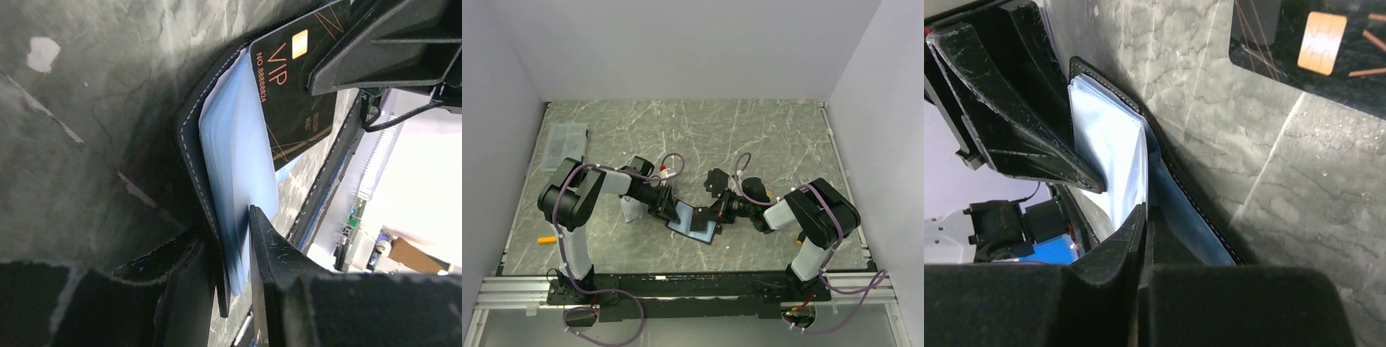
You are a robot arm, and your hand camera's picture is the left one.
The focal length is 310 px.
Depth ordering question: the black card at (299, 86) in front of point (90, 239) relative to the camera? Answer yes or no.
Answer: no
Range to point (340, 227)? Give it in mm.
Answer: 731 mm
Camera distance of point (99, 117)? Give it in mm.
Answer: 82 mm
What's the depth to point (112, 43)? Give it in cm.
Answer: 8 cm
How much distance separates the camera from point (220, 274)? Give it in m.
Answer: 0.12 m
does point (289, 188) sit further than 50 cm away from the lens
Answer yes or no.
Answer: no
